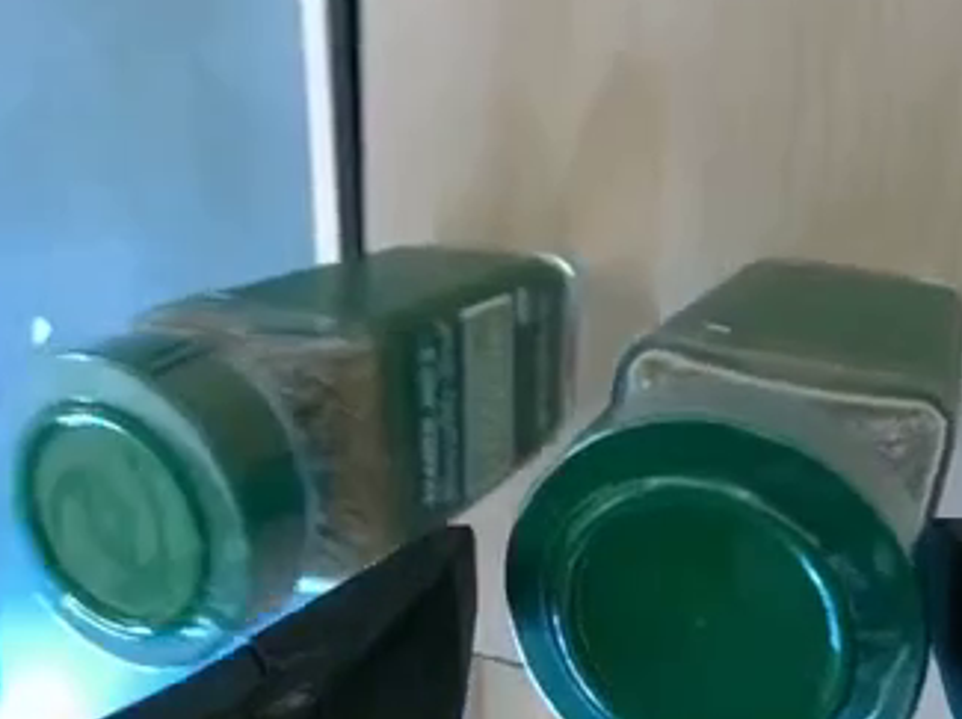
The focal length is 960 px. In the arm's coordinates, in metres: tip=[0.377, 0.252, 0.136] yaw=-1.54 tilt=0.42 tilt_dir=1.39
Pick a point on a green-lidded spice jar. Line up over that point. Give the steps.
Green-lidded spice jar: at (732, 581)
Spot straight below the gripper: (708, 562)
Gap right in the image ≈ 0.007 m
Gap up in the image ≈ 0.006 m
Image right, in the arm's axes = (cos(yaw), sin(yaw)) = (cos(-1.54), sin(-1.54)) = (0.031, -1.000)
Image up, in the arm's axes = (-sin(yaw), cos(yaw)) = (1.000, 0.031)
Move = gap right × image right + gap up × image up = 0.007 × (0.031, -1.000) + 0.006 × (1.000, 0.031) = (0.006, -0.007) m
Target = tip + move = (0.377, 0.252) + (0.006, -0.007) = (0.383, 0.245) m
Length of the move = √(0.006² + (-0.007)²) = 0.009 m
Lined up already (within 0.02 m)? 0.009 < 0.02, so yes
